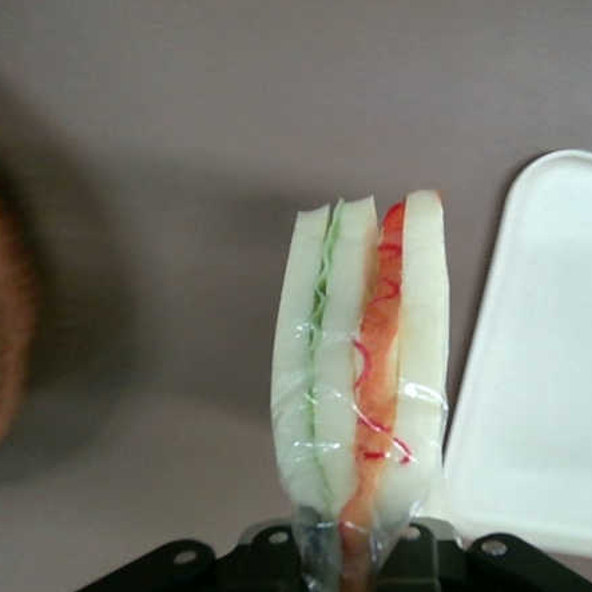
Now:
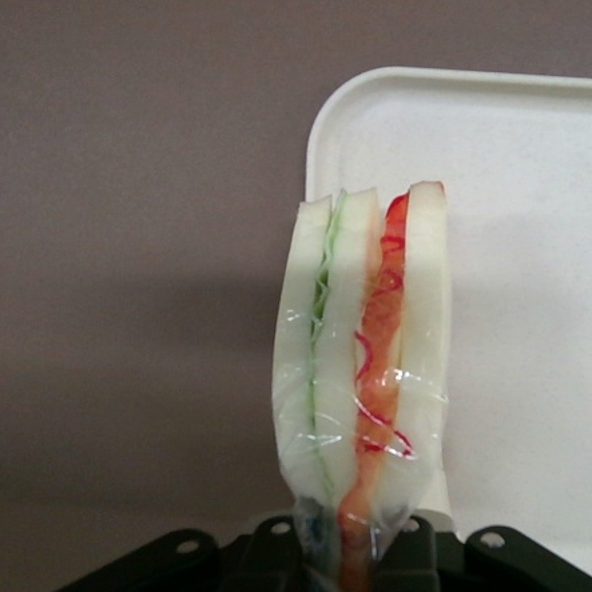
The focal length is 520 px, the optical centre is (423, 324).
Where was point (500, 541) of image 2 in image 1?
on the gripper
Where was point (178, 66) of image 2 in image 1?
[418, 110]
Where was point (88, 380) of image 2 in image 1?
hidden
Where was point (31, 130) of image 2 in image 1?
[296, 140]
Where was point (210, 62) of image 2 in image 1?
[443, 111]
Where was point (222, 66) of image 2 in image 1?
[451, 116]
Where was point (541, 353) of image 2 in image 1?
out of view
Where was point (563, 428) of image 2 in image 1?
out of view
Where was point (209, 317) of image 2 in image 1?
hidden
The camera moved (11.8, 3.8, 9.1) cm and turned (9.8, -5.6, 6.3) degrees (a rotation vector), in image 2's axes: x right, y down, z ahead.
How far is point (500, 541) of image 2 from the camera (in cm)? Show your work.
Match in image 1: it moves with the camera, so can't triangulate
Depth by eye ≈ 11.4 cm
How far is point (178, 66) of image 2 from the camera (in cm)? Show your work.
Match in image 1: (418, 110)
Lens distortion: small
With the camera's turn undone = (418, 110) rotated by (-9.8, 5.6, -6.3) degrees = (450, 207)
Shift in x = 450 − 178 = 272 px
Pixels from centre = 450 − 423 = 27 px
Depth = (focal length × move right − pixels from centre × move ahead) / shift = (520 × 11.8 − 27 × 9.1) / 272 = (6136 − 245.7) / 272 = 5890.3 / 272 = 21.7 cm
